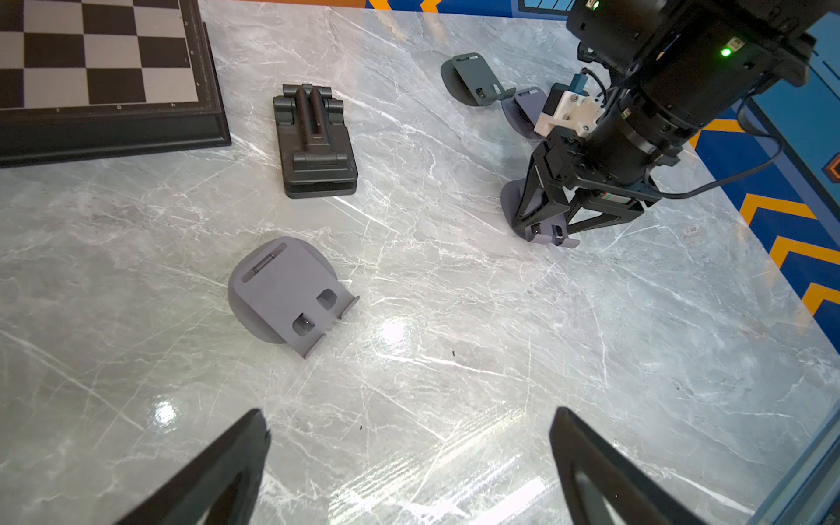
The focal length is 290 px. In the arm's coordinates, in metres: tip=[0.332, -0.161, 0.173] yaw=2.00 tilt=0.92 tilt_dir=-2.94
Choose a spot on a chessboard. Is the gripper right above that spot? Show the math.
Chessboard: pixel (91, 54)
Where the gripper would land: (352, 409)
Error right in the image ~ -0.233 m
Error up in the image ~ 0.244 m
Image right, in the arm's axes = (cos(yaw), sin(yaw)) = (cos(2.00), sin(2.00)) = (-0.416, 0.909)
Image up, in the arm's axes = (-sin(yaw), cos(yaw)) = (-0.909, -0.416)
Move = error right * image right + error up * image up = -0.233 * (-0.416, 0.909) + 0.244 * (-0.909, -0.416) = (-0.125, -0.313) m
Target = tip + move = (0.332, -0.161) + (-0.125, -0.313) = (0.207, -0.474) m
Distance to move = sqrt((-0.125)**2 + (-0.313)**2) = 0.337 m
Lined up (within 0.02 m)? 0.337 >= 0.02, so no
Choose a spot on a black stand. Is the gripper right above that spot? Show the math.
Black stand: pixel (315, 140)
Where the gripper would land: (352, 409)
Error right in the image ~ -0.054 m
Error up in the image ~ 0.211 m
Image right, in the arm's axes = (cos(yaw), sin(yaw)) = (cos(2.00), sin(2.00)) = (-0.416, 0.909)
Image up, in the arm's axes = (-sin(yaw), cos(yaw)) = (-0.909, -0.416)
Move = error right * image right + error up * image up = -0.054 * (-0.416, 0.909) + 0.211 * (-0.909, -0.416) = (-0.169, -0.137) m
Target = tip + move = (0.332, -0.161) + (-0.169, -0.137) = (0.163, -0.298) m
Distance to move = sqrt((-0.169)**2 + (-0.137)**2) = 0.218 m
Lined up (within 0.02 m)? 0.218 >= 0.02, so no
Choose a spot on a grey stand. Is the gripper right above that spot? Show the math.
Grey stand: pixel (522, 108)
Where the gripper would land: (352, 409)
Error right in the image ~ 0.199 m
Error up in the image ~ 0.346 m
Image right, in the arm's axes = (cos(yaw), sin(yaw)) = (cos(2.00), sin(2.00)) = (-0.416, 0.909)
Image up, in the arm's axes = (-sin(yaw), cos(yaw)) = (-0.909, -0.416)
Move = error right * image right + error up * image up = 0.199 * (-0.416, 0.909) + 0.346 * (-0.909, -0.416) = (-0.397, 0.037) m
Target = tip + move = (0.332, -0.161) + (-0.397, 0.037) = (-0.065, -0.124) m
Distance to move = sqrt((-0.397)**2 + 0.037**2) = 0.399 m
Lined up (within 0.02 m)? 0.399 >= 0.02, so no
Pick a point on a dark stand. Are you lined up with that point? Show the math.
Dark stand: pixel (473, 79)
Where the gripper would land: (352, 409)
Error right in the image ~ 0.127 m
Error up in the image ~ 0.373 m
Image right, in the arm's axes = (cos(yaw), sin(yaw)) = (cos(2.00), sin(2.00)) = (-0.416, 0.909)
Image up, in the arm's axes = (-sin(yaw), cos(yaw)) = (-0.909, -0.416)
Move = error right * image right + error up * image up = 0.127 * (-0.416, 0.909) + 0.373 * (-0.909, -0.416) = (-0.392, -0.040) m
Target = tip + move = (0.332, -0.161) + (-0.392, -0.040) = (-0.060, -0.201) m
Distance to move = sqrt((-0.392)**2 + (-0.040)**2) = 0.394 m
Lined up (within 0.02 m)? 0.394 >= 0.02, so no
